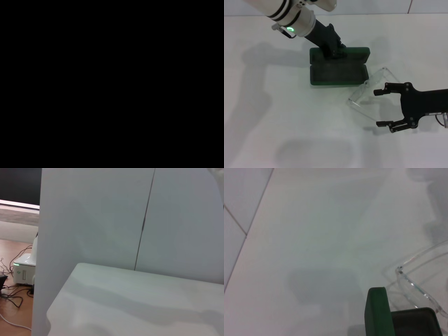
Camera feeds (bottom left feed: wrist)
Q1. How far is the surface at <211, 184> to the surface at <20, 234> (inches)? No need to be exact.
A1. 139

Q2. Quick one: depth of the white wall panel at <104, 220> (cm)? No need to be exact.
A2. 75

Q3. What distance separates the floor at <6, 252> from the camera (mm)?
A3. 2831

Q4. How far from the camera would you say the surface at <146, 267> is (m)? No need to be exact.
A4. 0.81

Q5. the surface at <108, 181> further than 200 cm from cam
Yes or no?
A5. No

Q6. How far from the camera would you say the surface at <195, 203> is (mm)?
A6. 745

